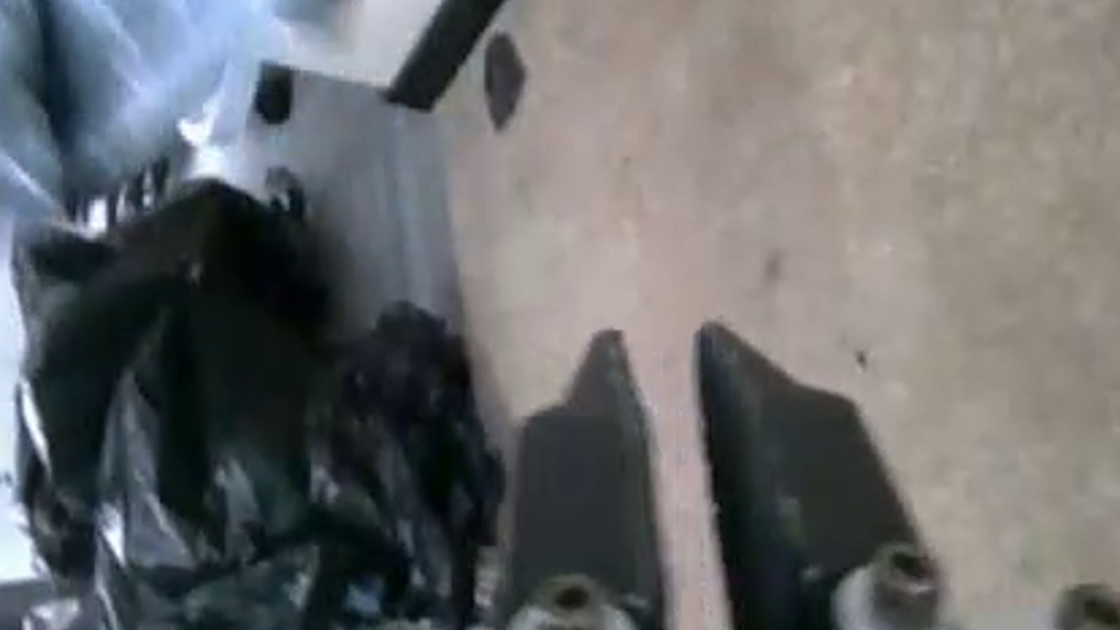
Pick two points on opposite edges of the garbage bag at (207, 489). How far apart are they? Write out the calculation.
True size ≈ 47.3 cm
Edges: (36, 541), (473, 409)
Apparent size = √((473 − 36)² + (541 − 409)²) = 457 px
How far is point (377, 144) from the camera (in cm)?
105.1
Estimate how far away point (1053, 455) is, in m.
0.444
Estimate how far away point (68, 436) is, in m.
0.853
